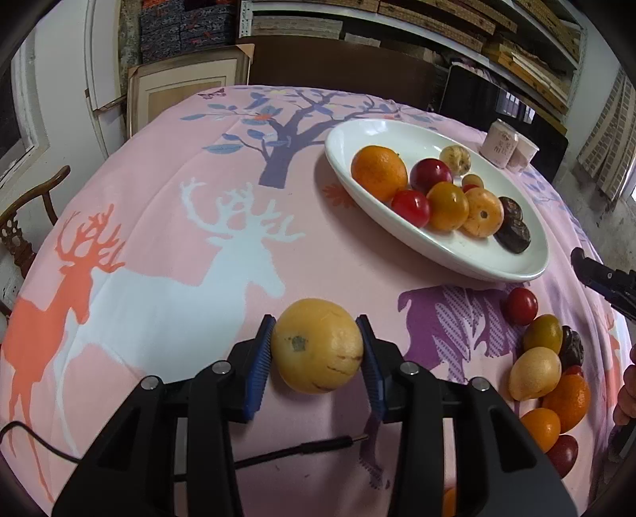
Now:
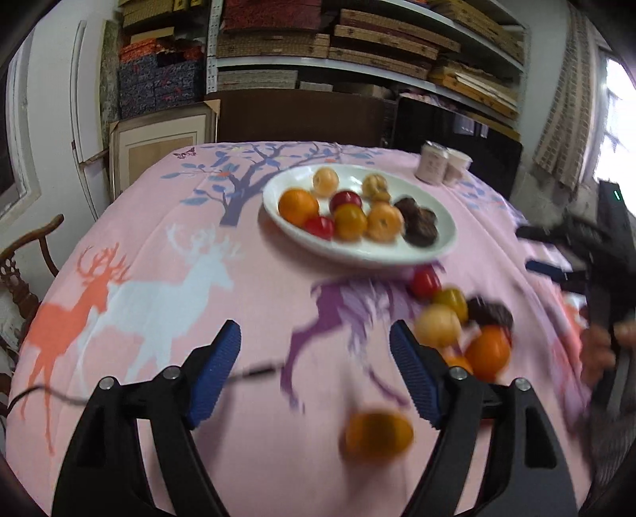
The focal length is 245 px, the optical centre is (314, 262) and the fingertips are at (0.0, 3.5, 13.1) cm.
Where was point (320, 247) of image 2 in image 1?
[414, 236]
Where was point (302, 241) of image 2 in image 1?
[388, 223]
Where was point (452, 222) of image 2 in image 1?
[539, 223]
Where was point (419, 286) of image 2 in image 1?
[517, 308]
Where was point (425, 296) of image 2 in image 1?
[521, 322]
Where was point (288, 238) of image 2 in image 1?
[367, 216]
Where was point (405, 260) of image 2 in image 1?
[507, 270]
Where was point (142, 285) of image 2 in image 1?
[139, 279]
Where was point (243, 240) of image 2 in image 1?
[295, 210]
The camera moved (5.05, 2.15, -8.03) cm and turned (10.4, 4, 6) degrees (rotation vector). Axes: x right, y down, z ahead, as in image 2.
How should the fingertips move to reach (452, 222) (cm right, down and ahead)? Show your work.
Match in image 1: (539, 223)
Lens distortion: too large to triangulate
Depth by eye ≈ 28.9 cm
Right of the camera ≈ 18.6 cm
Down from the camera ≈ -5.4 cm
From the fingertips = (right, down, depth) − fingertips = (18.6, -5.4, 28.9) − (0.0, 3.5, 13.1) = (18.6, -8.9, 15.8) cm
Between the fingers? no
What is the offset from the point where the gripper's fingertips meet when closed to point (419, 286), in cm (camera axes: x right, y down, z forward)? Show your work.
Match in image 1: (517, 308)
Lens distortion: too large to triangulate
Depth by eye ≈ 21.9 cm
Right of the camera ≈ 10.0 cm
Down from the camera ≈ 2.4 cm
From the fingertips = (right, down, depth) − fingertips = (10.0, 2.4, 21.9) − (0.0, 3.5, 13.1) = (10.0, -1.1, 8.8) cm
Between the fingers? no
